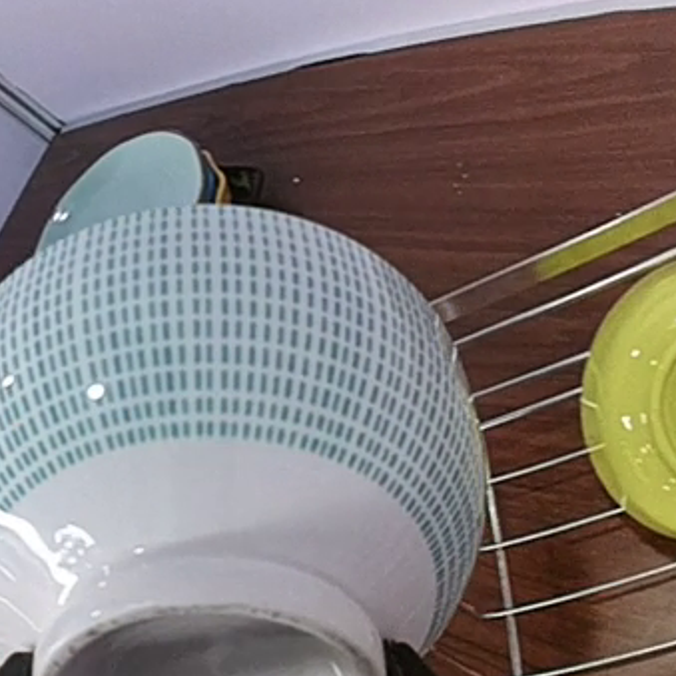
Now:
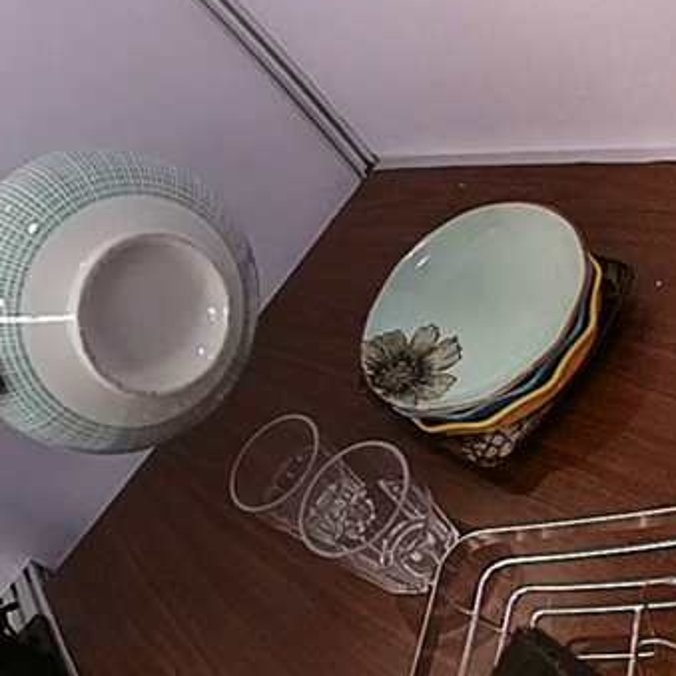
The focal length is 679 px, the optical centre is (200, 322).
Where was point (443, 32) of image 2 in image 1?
out of view
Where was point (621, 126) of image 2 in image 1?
[263, 42]
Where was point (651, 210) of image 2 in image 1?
[291, 114]
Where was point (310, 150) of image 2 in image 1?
out of view
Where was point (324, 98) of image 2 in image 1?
[1, 76]
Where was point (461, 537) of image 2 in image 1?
hidden
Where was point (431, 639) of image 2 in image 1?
hidden
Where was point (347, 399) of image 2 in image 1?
hidden
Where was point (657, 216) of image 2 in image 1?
[296, 118]
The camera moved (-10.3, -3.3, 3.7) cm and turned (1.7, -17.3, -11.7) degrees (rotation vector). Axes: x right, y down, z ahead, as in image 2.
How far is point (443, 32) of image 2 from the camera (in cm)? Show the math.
Match in image 1: out of view, so can't triangulate
Depth by eye ≈ 61.6 cm
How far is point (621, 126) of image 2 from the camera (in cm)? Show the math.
Match in image 1: (263, 42)
Lens distortion: too large to triangulate
Depth by eye ≈ 53.8 cm
